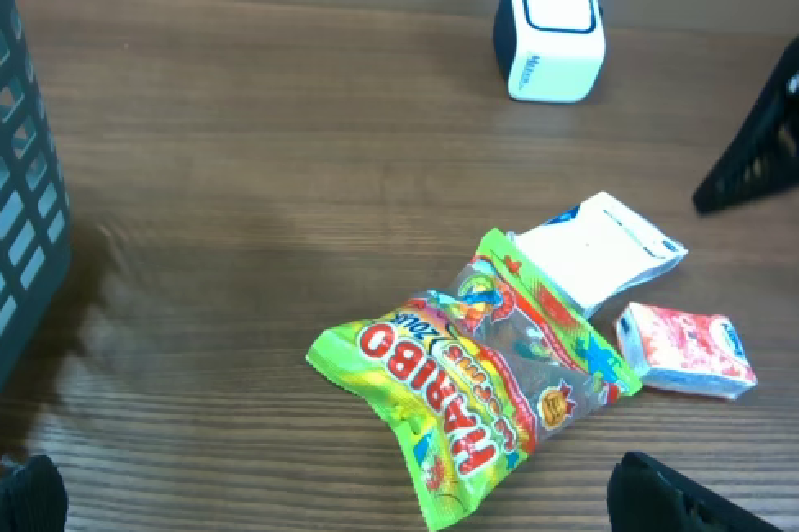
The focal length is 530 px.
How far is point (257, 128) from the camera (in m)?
0.478
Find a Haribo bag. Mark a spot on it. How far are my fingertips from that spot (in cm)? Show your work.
Where the fingertips would meet: pixel (337, 483), depth ~ 9.5 cm
Haribo bag: pixel (478, 367), depth ~ 29.6 cm
Ahead = object depth - fingertip depth = 29.6 - 9.5 = 20.1 cm
Right of the fingertips ~ 7.7 cm
Down from the fingertips ~ 0.6 cm
Straight-line distance = sqrt(ahead**2 + right**2 + down**2) = sqrt(20.1**2 + 7.7**2 + 0.6**2) = 21.5 cm
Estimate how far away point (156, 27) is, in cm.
55.9
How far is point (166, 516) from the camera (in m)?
0.284
